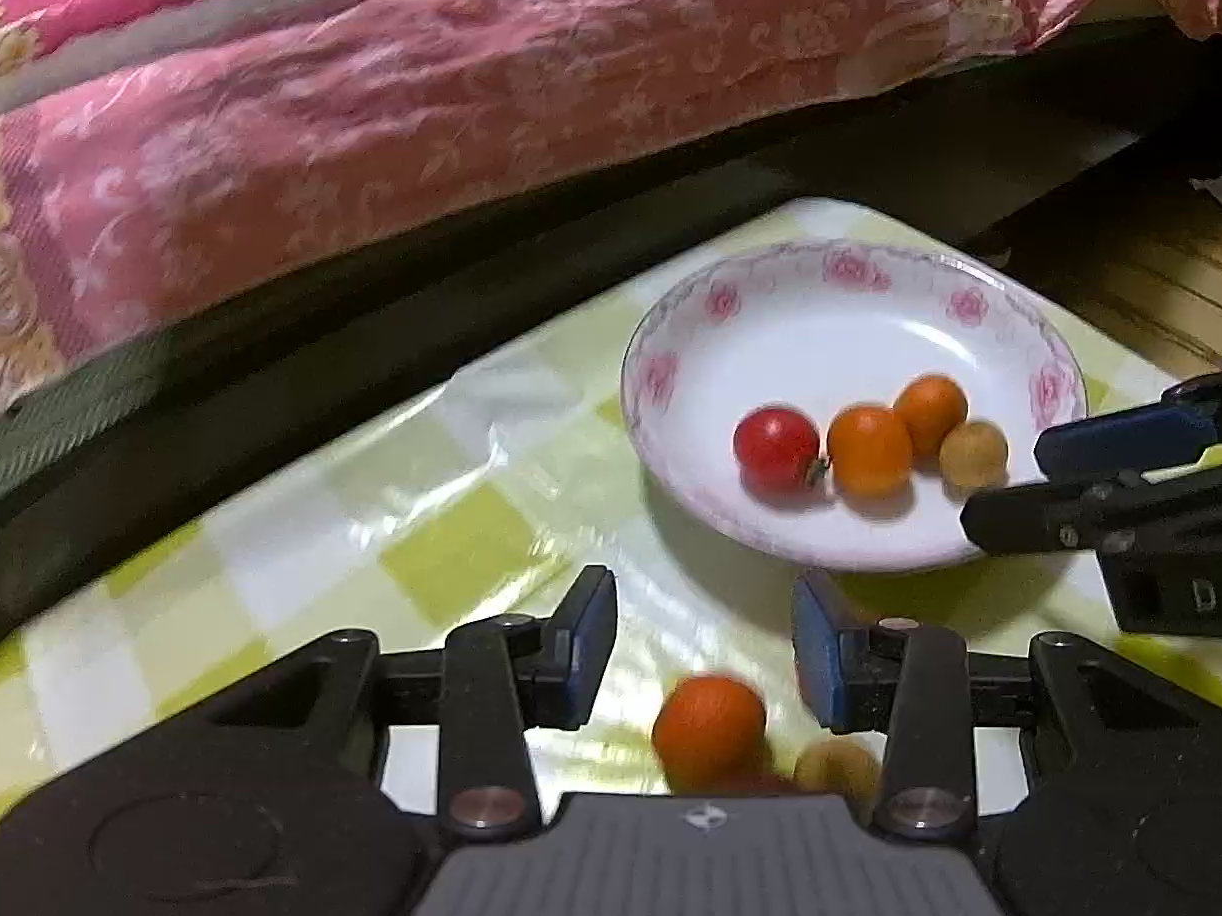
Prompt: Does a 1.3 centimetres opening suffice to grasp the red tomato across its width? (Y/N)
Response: N

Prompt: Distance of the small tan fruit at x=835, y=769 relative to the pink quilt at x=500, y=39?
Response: ~30.7 centimetres

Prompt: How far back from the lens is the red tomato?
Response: ~25.8 centimetres

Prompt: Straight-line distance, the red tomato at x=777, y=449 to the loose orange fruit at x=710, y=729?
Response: ~10.4 centimetres

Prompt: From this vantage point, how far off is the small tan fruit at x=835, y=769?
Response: ~18.5 centimetres

